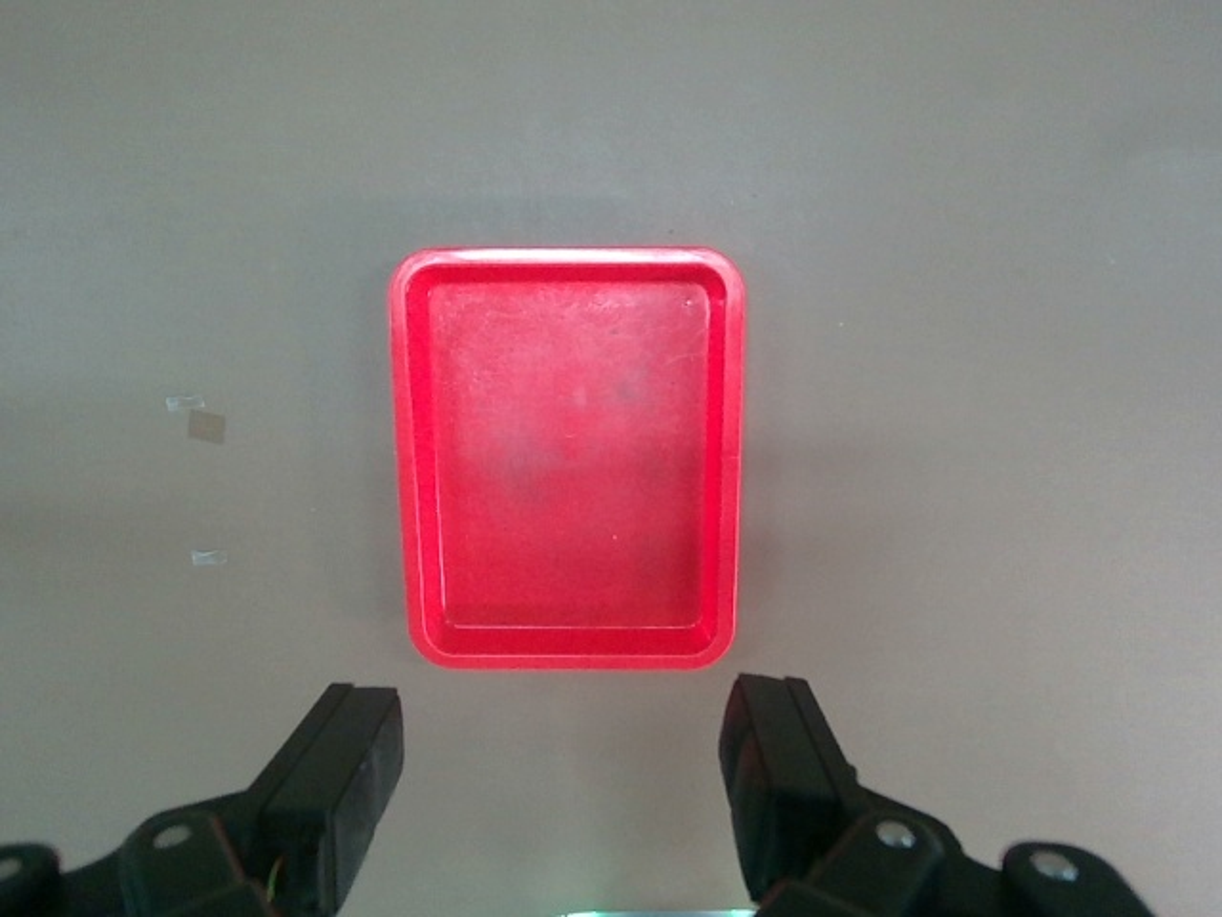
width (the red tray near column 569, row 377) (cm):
26
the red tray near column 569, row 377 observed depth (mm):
585
